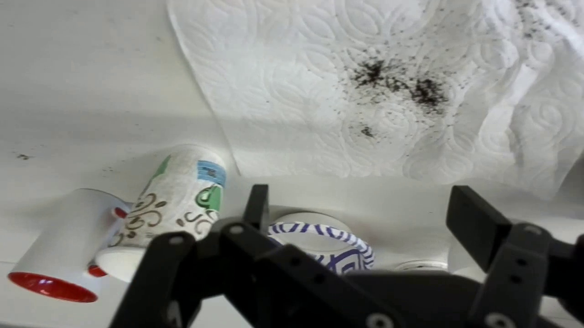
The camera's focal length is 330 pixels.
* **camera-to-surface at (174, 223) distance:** 25.8 cm
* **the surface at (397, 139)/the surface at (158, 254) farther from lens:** the surface at (397, 139)
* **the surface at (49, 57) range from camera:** 25.2 cm
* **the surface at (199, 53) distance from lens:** 23.4 cm
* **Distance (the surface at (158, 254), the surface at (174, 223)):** 16.7 cm
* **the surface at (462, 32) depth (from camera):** 19.9 cm
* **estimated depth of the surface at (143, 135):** 31.2 cm
